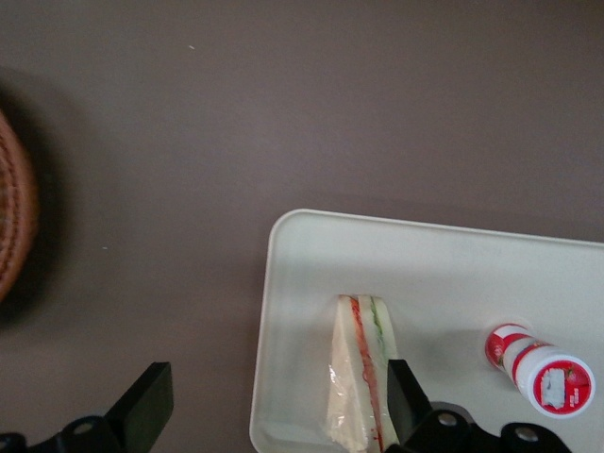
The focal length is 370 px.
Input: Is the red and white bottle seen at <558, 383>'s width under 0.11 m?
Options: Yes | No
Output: Yes
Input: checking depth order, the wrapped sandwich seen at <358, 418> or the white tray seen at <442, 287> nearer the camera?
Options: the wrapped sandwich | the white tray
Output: the wrapped sandwich
